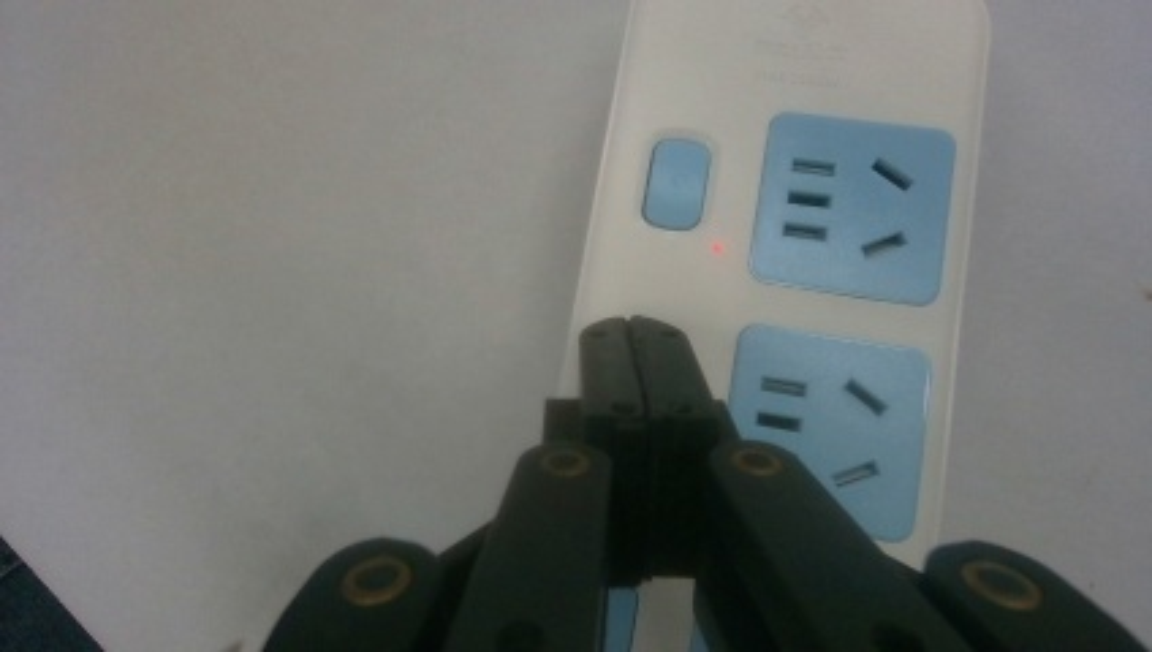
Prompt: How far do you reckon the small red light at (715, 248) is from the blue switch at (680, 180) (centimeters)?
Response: Best guess: 1.5 centimeters.

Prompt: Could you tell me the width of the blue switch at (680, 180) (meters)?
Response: Just about 0.012 meters.

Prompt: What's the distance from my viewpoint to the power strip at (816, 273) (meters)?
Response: 0.109 meters or so.

